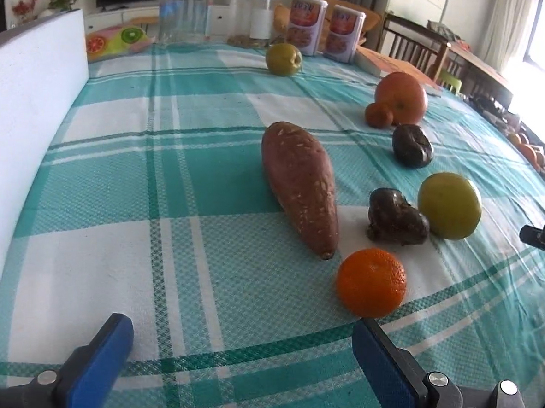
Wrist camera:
<question>If I drag the big yellow fruit at pixel (448, 201) straight toward the sweet potato, which way does it move in the image, left or right?
(A) left
(B) right</question>
<answer>(A)</answer>
<question>Which sits closer to the frame's left border: the big yellow fruit at pixel (448, 201) or the sweet potato?
(A) the big yellow fruit
(B) the sweet potato</question>
<answer>(B)</answer>
<question>From which side should air be blown at the orange at pixel (371, 278) to move it away from the photo's middle, left or right?
(A) right
(B) left</question>
<answer>(B)</answer>
